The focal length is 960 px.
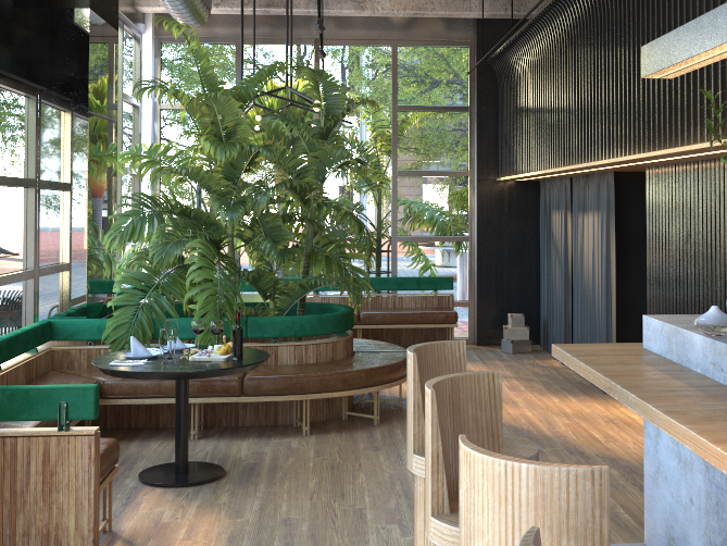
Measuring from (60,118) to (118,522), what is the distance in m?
3.51

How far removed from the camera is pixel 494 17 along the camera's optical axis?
37.0 ft

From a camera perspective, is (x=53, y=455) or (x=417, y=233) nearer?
(x=53, y=455)

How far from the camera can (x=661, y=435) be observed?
428 cm

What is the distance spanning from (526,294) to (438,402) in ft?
28.8

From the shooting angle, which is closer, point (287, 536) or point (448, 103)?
point (287, 536)

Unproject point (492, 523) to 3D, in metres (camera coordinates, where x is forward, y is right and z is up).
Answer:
(2.33, 0.31, -0.59)

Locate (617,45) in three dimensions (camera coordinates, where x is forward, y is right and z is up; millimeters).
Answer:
(6798, 1844, 1648)

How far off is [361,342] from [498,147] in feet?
12.9

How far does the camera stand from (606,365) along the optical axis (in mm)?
3990

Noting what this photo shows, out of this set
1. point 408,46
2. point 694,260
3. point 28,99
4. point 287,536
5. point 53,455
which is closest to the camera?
point 53,455

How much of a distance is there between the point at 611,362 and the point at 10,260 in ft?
15.9

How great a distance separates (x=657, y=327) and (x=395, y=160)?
7861mm

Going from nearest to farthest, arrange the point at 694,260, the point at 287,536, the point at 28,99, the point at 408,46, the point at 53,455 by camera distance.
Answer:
the point at 53,455 < the point at 287,536 < the point at 694,260 < the point at 28,99 < the point at 408,46

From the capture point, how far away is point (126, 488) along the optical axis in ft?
20.0

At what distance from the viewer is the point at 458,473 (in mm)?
3405

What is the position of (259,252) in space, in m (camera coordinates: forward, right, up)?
(8.99, -0.96, 0.19)

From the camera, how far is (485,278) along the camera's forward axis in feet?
39.0

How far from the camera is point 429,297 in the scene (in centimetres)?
1192

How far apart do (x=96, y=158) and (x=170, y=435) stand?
231cm

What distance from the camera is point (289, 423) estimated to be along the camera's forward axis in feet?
25.5

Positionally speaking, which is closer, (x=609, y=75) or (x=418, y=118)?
(x=609, y=75)

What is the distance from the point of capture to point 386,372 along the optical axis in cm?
765
